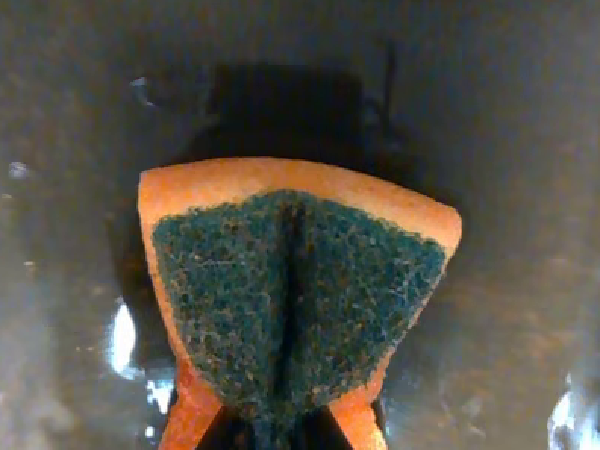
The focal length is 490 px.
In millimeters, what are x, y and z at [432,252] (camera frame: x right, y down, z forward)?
(23, 5, 87)

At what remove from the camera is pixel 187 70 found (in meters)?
0.10

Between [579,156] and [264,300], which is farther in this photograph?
[579,156]

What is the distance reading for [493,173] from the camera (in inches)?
4.02

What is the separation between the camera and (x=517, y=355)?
111 mm

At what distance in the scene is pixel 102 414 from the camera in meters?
0.11

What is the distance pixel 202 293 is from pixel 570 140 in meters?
0.08

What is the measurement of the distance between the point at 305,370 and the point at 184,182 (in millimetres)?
39

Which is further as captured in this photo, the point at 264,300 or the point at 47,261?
the point at 47,261

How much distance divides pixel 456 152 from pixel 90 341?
8.9 centimetres

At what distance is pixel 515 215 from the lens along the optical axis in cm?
10.4

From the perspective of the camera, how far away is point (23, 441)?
112mm

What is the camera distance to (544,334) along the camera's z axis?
11.0cm

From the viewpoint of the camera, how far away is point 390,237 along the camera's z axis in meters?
0.09

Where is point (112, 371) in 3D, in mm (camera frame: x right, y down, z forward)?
(-43, 33, 109)

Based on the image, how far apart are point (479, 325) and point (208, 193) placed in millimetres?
66

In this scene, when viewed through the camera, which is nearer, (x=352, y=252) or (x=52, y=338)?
(x=352, y=252)

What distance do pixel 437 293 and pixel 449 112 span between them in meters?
0.04

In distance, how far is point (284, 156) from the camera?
0.325 ft

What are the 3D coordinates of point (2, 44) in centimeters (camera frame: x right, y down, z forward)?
(-5.8, -3.5, 9.3)

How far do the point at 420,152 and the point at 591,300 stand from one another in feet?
0.17
